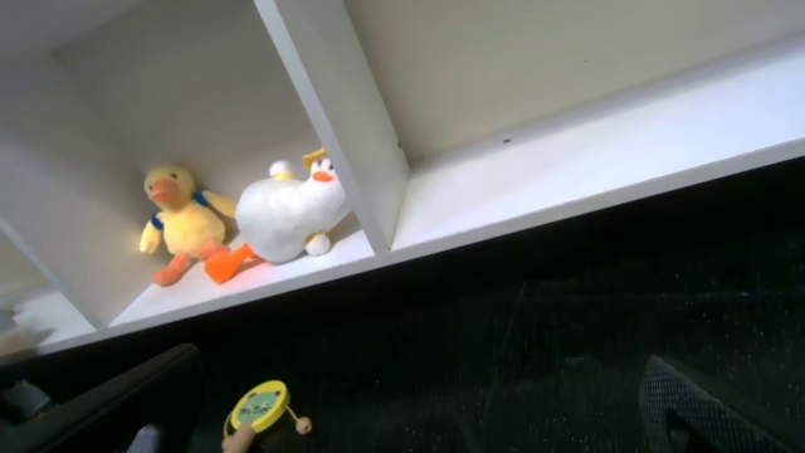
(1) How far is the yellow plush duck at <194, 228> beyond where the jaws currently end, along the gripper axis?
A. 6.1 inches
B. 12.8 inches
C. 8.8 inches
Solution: B
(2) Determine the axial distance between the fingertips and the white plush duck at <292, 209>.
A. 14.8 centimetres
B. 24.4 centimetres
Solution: B
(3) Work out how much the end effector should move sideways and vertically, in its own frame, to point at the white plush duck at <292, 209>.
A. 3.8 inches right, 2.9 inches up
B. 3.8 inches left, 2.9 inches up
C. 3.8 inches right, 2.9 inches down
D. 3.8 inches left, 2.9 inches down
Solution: D
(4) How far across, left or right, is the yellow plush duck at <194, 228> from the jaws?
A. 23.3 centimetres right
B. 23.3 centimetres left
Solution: B
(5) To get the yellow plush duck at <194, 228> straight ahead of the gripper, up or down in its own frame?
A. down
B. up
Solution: A
